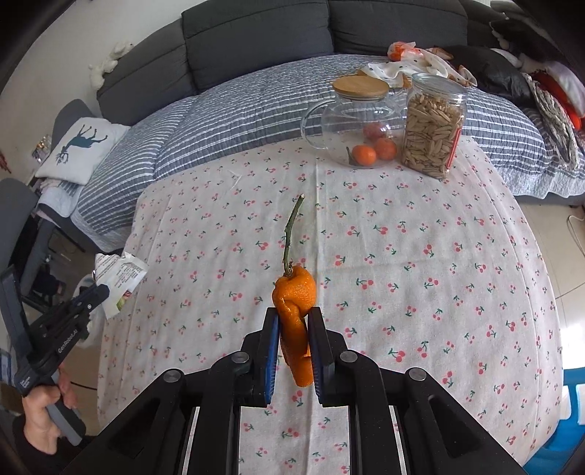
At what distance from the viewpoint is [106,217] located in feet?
1.867

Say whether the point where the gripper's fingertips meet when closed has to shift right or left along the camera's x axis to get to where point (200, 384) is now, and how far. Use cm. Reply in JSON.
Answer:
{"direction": "left", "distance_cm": 3.4}

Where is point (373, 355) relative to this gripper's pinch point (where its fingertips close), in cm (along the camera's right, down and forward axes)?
(7.8, 6.1, 7.1)

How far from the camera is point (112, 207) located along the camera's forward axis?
1.754ft

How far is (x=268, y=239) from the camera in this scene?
0.986ft

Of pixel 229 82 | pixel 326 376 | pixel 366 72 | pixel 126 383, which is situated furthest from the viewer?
pixel 229 82

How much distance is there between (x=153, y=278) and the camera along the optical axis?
319 mm

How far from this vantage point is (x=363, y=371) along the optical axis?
0.214 feet

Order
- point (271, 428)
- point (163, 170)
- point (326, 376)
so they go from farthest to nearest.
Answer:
point (163, 170), point (271, 428), point (326, 376)

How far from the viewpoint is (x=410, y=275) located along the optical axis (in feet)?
0.755

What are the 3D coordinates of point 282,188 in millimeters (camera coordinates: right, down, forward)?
(-18, -108, 341)

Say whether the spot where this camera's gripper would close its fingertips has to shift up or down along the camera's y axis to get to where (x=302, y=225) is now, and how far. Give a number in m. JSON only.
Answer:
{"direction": "up", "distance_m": 0.078}

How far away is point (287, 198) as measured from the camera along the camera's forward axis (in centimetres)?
32.8

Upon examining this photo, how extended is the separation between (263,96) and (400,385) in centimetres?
56.1

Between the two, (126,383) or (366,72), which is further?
(366,72)

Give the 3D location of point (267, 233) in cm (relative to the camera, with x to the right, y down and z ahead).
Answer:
(-3.6, -3.2, 30.6)

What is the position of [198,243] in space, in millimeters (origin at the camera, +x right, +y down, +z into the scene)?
(-149, -22, 329)

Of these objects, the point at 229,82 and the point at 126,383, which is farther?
the point at 229,82

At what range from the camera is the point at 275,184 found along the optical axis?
350 millimetres

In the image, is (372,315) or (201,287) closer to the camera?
(372,315)

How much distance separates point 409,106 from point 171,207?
447mm

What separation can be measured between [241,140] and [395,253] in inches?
14.53

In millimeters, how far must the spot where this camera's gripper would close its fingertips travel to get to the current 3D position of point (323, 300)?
115

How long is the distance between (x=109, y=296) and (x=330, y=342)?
10.72 inches

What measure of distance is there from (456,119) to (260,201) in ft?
1.032

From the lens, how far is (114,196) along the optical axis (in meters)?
0.505

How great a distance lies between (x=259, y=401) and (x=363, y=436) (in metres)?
0.036
